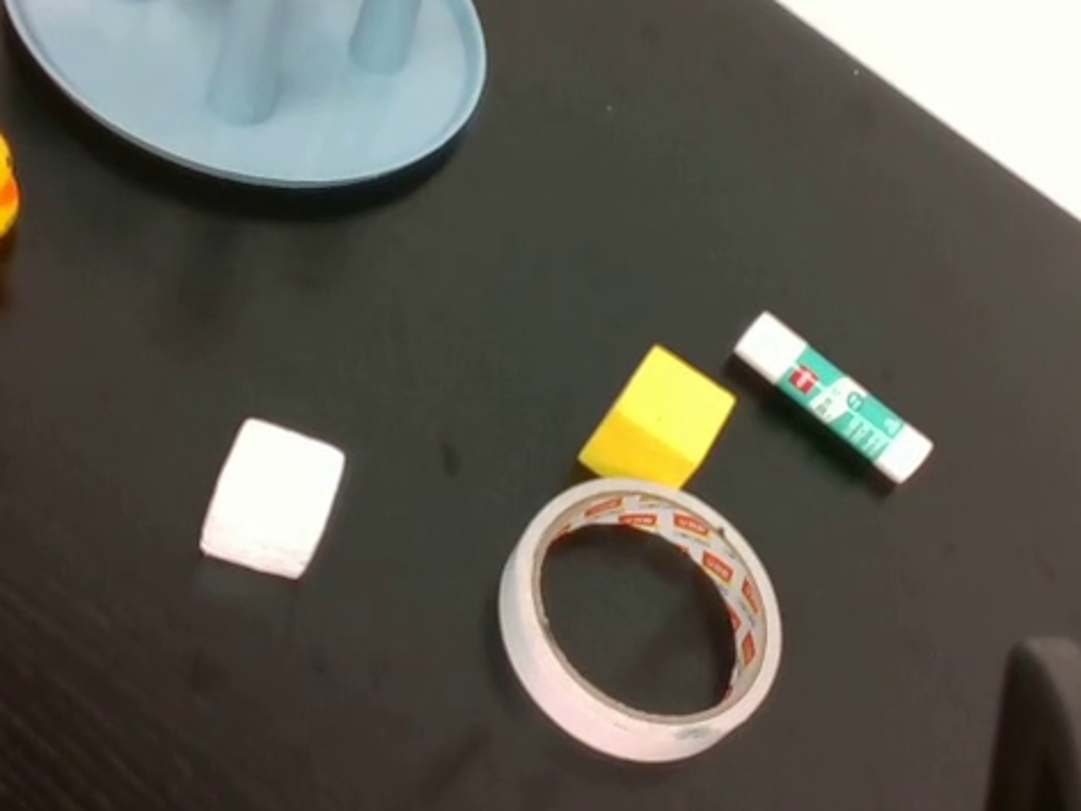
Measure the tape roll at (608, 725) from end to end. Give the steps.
True size ≈ 9.1 cm
Edges: (536, 517), (742, 722)
Size in pixels = √((742 - 536)² + (722 - 517)²) = 291 px
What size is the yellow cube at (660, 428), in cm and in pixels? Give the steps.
True size ≈ 4.4 cm
Edges: (628, 476), (698, 373)
Size in pixels = √((698 - 628)² + (476 - 373)²) = 125 px
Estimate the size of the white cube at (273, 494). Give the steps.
True size ≈ 4.3 cm
Edges: (250, 566), (294, 434)
Size in pixels = √((294 - 250)² + (566 - 434)²) = 139 px
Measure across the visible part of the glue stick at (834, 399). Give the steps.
True size ≈ 8.3 cm
Edges: (749, 331), (917, 466)
Size in pixels = √((917 - 749)² + (466 - 331)²) = 216 px
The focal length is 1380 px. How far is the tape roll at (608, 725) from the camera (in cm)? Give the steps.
Depth = focal length · true size / size in pixels = 1380 · 9.1 / 291 = 43.2 cm
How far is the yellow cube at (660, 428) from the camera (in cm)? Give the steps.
Depth = focal length · true size / size in pixels = 1380 · 4.4 / 125 = 48.6 cm
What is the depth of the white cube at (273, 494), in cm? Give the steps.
Depth = focal length · true size / size in pixels = 1380 · 4.3 / 139 = 42.7 cm
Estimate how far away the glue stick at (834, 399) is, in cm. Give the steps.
Depth = focal length · true size / size in pixels = 1380 · 8.3 / 216 = 53.0 cm
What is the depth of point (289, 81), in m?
0.557
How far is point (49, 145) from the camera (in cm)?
50.1
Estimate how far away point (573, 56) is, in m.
0.632
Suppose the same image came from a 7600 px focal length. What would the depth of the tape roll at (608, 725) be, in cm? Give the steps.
Depth = focal length · true size / size in pixels = 7600 · 9.1 / 291 = 237.7 cm
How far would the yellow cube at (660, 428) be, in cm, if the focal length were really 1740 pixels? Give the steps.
Depth = focal length · true size / size in pixels = 1740 · 4.4 / 125 = 61.2 cm
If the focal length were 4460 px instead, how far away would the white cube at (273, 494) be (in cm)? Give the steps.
Depth = focal length · true size / size in pixels = 4460 · 4.3 / 139 = 138.0 cm
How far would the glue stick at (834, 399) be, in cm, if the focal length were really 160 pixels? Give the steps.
Depth = focal length · true size / size in pixels = 160 · 8.3 / 216 = 6.1 cm
